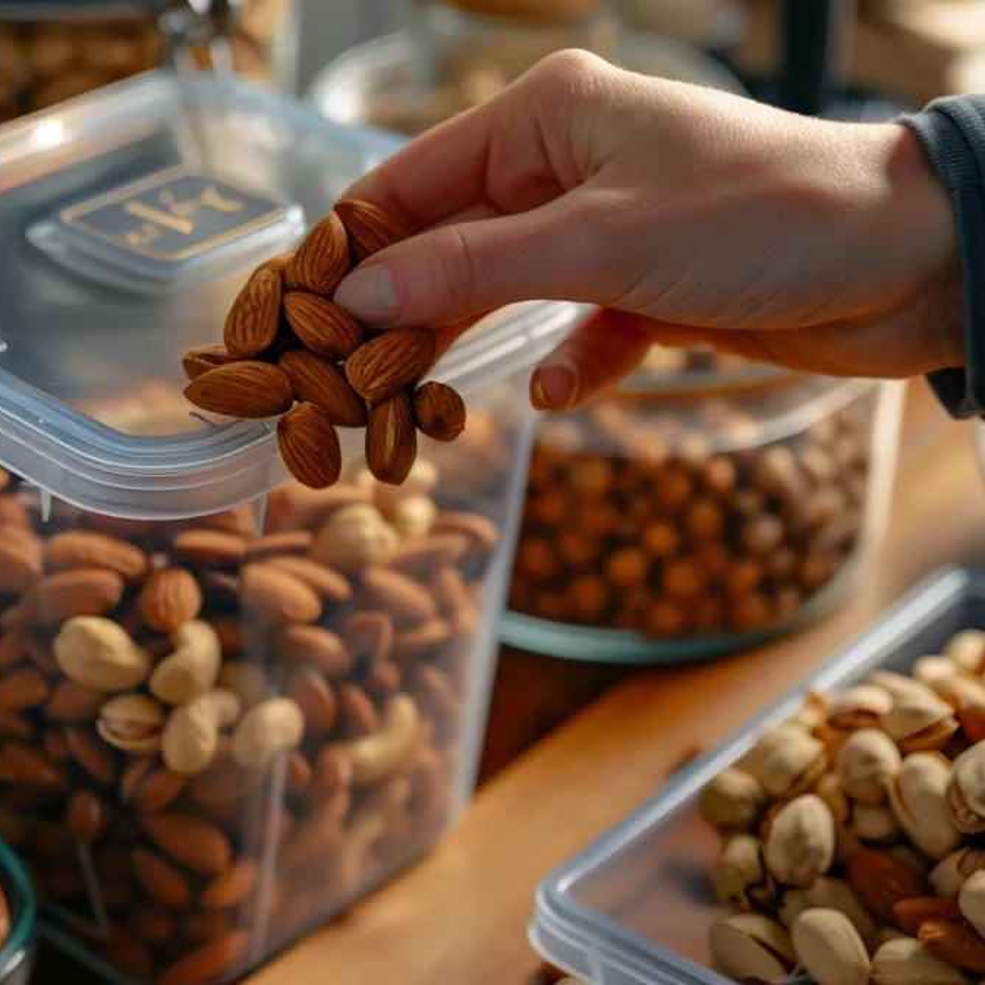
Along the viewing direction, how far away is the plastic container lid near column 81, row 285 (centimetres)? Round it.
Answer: Approximately 86 centimetres.
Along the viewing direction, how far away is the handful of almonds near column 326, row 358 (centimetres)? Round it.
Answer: Approximately 79 centimetres.
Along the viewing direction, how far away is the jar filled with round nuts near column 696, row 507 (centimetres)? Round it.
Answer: Approximately 100 centimetres.
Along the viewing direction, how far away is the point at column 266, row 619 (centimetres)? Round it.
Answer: Approximately 85 centimetres.
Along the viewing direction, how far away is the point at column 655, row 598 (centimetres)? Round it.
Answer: Approximately 102 centimetres.
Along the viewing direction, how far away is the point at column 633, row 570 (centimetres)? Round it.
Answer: Approximately 101 centimetres.
